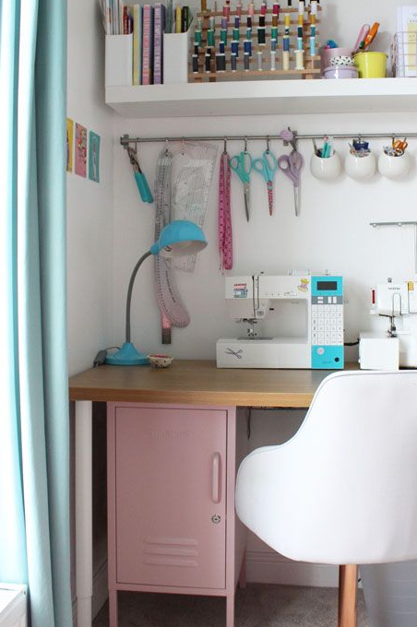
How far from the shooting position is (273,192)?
8.35ft

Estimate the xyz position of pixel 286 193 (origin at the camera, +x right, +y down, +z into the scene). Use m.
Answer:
(0.28, -0.43, 2.54)

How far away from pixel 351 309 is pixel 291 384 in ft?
2.06

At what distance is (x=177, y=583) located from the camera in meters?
2.09

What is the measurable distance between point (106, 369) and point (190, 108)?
3.03 feet

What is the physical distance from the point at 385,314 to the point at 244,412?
1.94ft

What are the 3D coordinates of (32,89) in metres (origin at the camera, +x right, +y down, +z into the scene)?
(-0.37, -0.47, 1.50)

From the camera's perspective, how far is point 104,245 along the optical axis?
2529 millimetres

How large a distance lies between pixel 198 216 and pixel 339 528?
1295mm

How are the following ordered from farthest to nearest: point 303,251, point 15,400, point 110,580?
point 303,251
point 110,580
point 15,400

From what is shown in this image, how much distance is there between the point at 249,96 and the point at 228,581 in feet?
4.85

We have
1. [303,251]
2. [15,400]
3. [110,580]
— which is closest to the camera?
[15,400]

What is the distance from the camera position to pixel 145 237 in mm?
2608

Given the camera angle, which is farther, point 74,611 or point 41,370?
point 74,611

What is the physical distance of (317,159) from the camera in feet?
8.04

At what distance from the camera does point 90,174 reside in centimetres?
235

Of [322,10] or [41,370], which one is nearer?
[41,370]

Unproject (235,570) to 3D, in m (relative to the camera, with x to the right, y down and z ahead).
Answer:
(0.08, 0.76, 2.14)

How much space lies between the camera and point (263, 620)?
229 centimetres

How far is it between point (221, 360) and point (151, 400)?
44 centimetres

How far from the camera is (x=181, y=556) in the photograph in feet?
6.83

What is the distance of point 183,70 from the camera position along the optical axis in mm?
2330

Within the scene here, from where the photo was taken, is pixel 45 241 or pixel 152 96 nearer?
pixel 45 241
